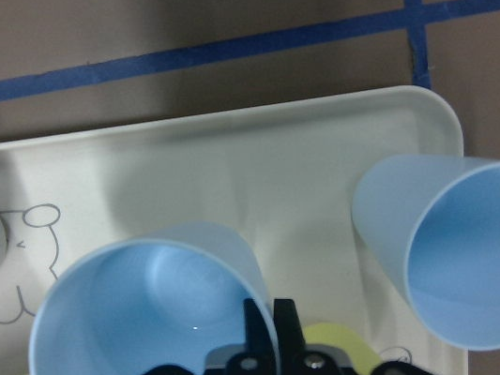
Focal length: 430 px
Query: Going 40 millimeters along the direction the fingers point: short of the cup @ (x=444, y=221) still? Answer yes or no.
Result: Yes
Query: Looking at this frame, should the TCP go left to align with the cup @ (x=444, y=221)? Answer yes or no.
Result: No
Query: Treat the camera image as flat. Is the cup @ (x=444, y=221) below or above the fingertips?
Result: Above
